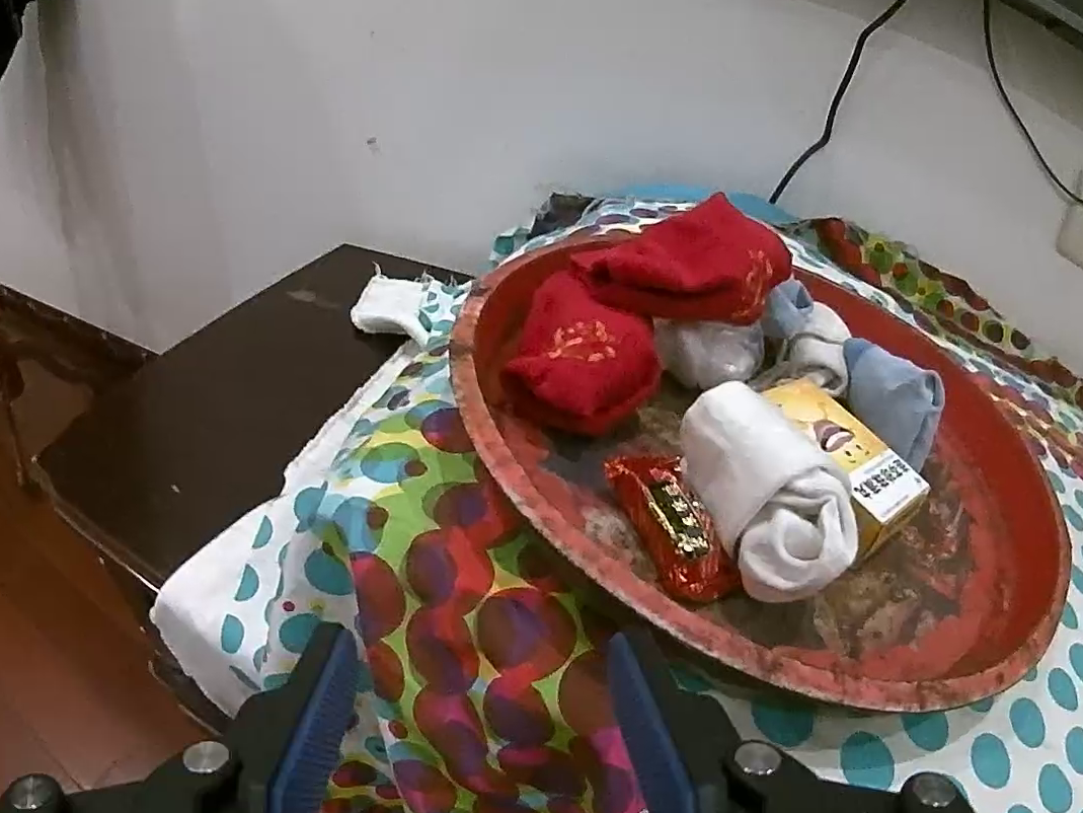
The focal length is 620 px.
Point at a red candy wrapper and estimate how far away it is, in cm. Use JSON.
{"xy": [674, 527], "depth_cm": 20.9}
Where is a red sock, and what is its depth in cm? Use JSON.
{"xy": [707, 262], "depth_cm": 24.8}
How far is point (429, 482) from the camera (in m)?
0.24
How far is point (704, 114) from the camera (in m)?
0.47
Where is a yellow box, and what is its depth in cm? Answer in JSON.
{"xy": [887, 490], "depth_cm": 21.8}
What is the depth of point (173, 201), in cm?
86.5
